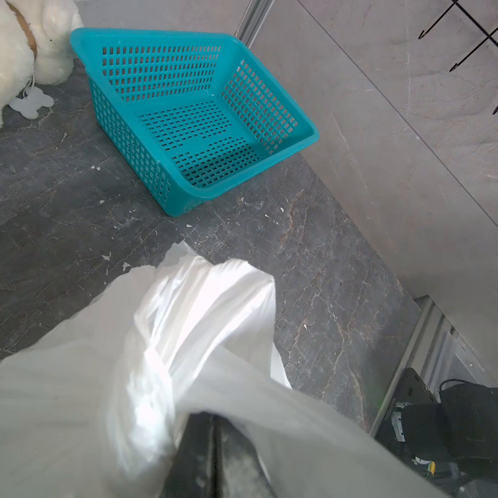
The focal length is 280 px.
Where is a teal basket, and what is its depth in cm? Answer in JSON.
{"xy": [199, 118], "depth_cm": 54.5}
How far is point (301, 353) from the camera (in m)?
0.398
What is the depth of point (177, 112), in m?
0.525
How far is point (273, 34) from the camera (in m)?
0.690
